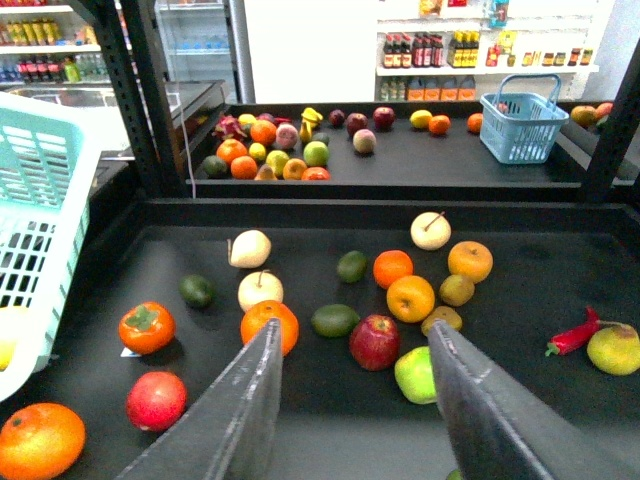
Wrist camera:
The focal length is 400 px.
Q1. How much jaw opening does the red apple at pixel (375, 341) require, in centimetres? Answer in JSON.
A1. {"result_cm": 7.9}

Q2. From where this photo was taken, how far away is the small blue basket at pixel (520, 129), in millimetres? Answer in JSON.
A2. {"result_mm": 1271}

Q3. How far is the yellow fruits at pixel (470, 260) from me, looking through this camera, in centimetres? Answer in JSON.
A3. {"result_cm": 79.0}

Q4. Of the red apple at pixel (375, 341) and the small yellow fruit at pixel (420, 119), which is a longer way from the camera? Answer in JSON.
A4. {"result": "small yellow fruit"}

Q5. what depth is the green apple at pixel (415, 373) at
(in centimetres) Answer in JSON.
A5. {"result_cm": 56.5}

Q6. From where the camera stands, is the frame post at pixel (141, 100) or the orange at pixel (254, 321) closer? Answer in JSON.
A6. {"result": "orange"}

